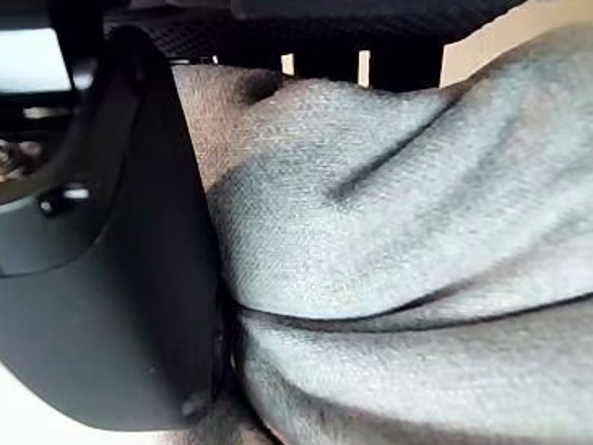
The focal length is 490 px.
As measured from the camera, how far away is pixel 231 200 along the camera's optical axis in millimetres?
83

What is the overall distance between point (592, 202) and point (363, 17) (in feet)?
0.178

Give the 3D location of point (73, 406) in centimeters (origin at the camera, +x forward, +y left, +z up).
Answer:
(8.8, 4.0, -3.3)

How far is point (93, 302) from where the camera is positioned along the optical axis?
0.065 metres

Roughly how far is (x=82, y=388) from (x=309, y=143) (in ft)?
0.183

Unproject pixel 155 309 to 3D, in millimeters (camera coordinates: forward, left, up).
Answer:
(72, 21, -13)

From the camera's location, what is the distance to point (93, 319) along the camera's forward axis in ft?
0.220

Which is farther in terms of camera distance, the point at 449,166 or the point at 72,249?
the point at 449,166

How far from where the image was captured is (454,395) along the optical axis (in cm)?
8.7

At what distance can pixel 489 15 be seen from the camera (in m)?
0.072

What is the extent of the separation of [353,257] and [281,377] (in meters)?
0.028

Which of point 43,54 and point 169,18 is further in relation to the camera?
point 169,18

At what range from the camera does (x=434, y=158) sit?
0.079m

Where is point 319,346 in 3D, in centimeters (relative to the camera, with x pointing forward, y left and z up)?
(8.7, -0.4, -2.2)

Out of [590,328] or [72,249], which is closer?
[72,249]

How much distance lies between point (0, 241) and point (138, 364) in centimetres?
3.2

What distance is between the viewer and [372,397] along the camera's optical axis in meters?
0.086

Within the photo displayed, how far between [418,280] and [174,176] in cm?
4.3

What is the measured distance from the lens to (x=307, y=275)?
0.083 metres

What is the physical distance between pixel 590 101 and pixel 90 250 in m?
0.090

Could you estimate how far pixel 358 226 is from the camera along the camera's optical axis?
3.08 inches
